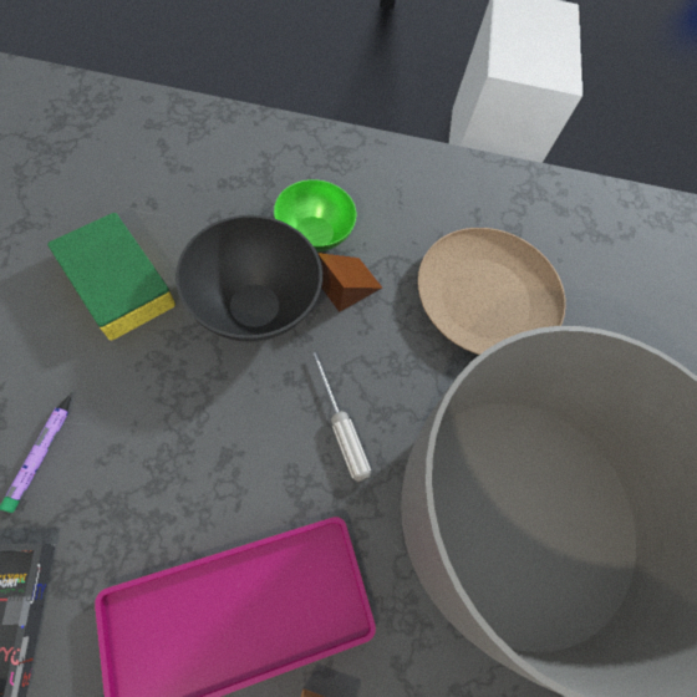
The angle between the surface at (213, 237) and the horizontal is 72°.
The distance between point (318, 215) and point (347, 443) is 27.8 centimeters.
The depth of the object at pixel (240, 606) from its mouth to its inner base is 1.1 centimeters.
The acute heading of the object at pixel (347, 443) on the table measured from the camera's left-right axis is 69°.
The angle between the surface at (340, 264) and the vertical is 48°.
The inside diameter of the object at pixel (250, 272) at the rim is 13.3 centimeters.
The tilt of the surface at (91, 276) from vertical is 90°.
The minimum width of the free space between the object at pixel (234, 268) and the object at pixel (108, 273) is 2.3 centimeters.
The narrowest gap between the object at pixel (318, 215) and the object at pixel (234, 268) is 1.3 centimeters.
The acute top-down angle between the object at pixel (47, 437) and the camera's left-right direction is 74°.
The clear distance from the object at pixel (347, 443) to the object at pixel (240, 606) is 3.8 centimeters.
